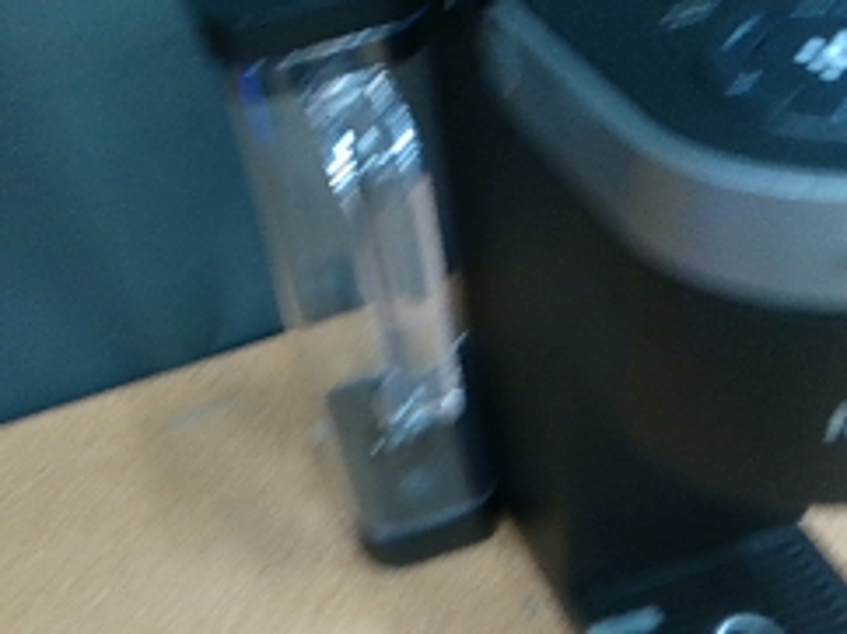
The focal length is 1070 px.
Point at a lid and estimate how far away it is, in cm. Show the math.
Position in the image: (253, 19)
Edge pixels: (201, 19), (407, 19)
Apparent span = 407 - 201 = 206 px
Actual span ≈ 6.6 cm
Depth = focal length · actual span / apparent span = 1070 · 6.6 / 206 = 34.3 cm
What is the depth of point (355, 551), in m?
0.562
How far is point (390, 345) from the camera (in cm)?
39.3
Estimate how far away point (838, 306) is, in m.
0.251
